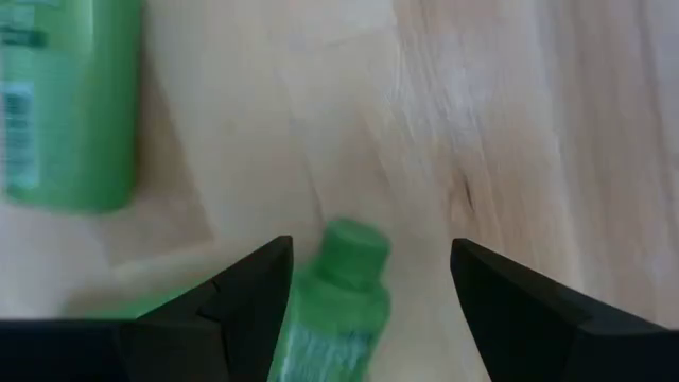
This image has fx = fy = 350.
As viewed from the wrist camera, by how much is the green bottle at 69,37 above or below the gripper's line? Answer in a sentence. To bring the jaws onto the green bottle at 69,37 vertically in the wrist view, the gripper should travel 2.5 inches up.
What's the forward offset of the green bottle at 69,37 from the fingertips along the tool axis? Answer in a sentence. Only counting the approach direction, the green bottle at 69,37 is forward of the fingertip plane by 0.6 inches.
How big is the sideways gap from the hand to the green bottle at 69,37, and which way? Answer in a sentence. The arm's lateral step to align the jaws with the green bottle at 69,37 is 3.5 inches left.
